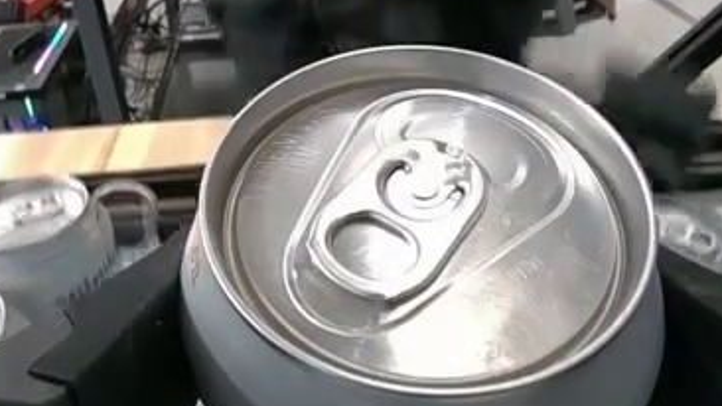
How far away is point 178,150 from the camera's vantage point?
543 millimetres

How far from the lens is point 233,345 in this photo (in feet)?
0.25

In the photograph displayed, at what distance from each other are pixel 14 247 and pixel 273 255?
21.1 cm

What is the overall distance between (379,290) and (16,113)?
1625 mm

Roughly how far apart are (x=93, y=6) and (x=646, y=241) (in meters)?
1.53

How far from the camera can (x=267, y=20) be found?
21.8cm

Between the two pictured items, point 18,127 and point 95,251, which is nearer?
point 95,251

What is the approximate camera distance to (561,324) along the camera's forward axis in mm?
76

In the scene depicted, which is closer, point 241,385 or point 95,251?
point 241,385

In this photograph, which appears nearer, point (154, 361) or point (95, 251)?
point (154, 361)

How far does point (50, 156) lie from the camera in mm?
547

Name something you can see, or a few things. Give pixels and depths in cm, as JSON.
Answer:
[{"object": "silver can", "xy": [417, 247], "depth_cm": 8.1}]

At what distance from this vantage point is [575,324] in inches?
3.00

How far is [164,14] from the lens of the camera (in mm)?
2519

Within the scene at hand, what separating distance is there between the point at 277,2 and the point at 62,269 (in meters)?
0.14

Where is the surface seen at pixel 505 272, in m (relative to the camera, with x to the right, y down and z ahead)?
(0.018, 0.008, 0.080)

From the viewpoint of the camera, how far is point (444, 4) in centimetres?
20.0

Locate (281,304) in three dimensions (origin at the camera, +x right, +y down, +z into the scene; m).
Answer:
(-0.009, 0.012, 0.077)
